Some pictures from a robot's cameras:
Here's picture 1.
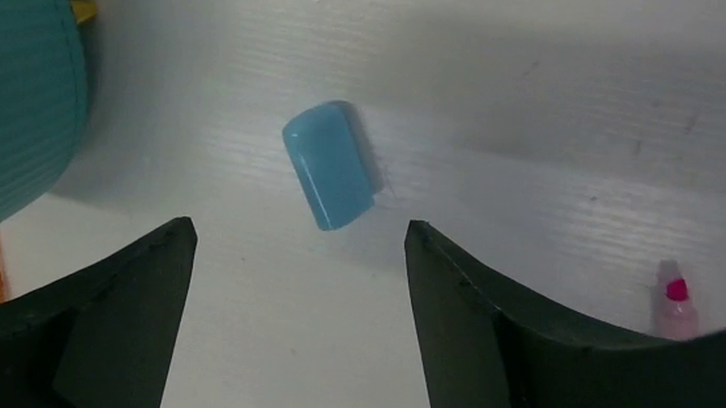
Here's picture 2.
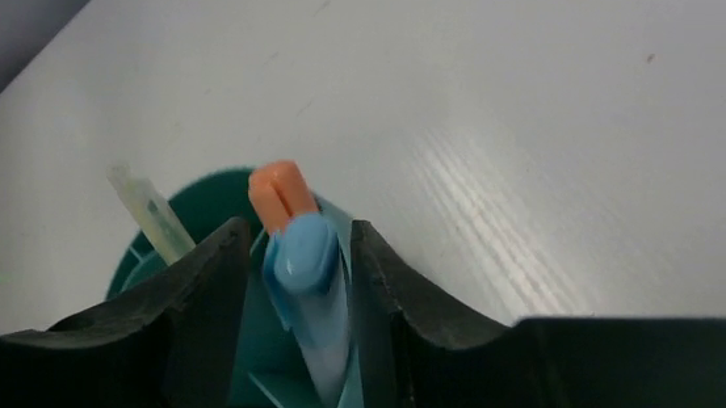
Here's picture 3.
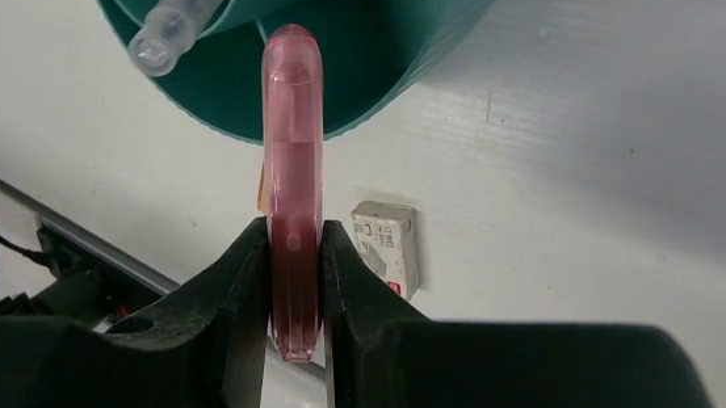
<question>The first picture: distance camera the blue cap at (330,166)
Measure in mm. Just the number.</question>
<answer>174</answer>
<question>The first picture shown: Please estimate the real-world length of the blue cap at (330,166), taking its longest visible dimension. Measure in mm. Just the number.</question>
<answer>41</answer>
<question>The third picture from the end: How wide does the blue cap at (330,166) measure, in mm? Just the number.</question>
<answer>22</answer>
